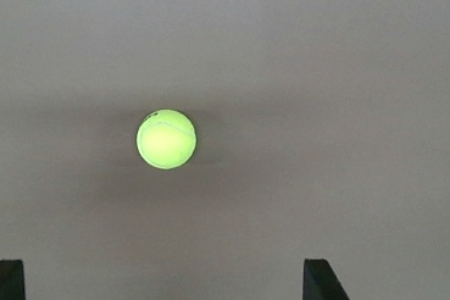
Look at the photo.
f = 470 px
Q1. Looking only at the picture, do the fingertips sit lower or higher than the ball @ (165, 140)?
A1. In the picture, the fingertips appear lower than the ball @ (165, 140).

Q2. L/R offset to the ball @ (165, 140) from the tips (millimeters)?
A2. 22mm left or so.

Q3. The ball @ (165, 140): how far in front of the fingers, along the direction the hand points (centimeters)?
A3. 33.9cm along the approach axis.

